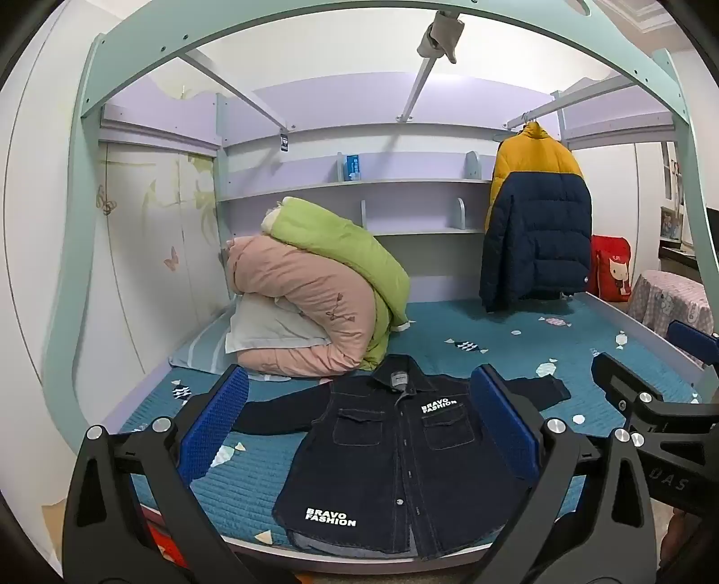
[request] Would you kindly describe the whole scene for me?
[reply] This is a wide-angle view of a bed with a pale green and lilac frame and a teal bed cover, seen from behind dark gripper jaws with blue pads. A dark shirt lies at the front of the bed, with pink and green bedding piled behind it. A yellow and navy puffer jacket hangs on the right, and lilac shelves line the back.
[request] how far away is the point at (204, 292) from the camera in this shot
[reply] roughly 1148 mm
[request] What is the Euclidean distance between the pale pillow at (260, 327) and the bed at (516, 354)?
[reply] roughly 898 mm
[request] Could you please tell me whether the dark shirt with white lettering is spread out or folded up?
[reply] The shirt is spread out flat with its sleeves extended to the sides.
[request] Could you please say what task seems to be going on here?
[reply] It looks like the grippers are about to handle the shirt on the bed, perhaps to fold it.
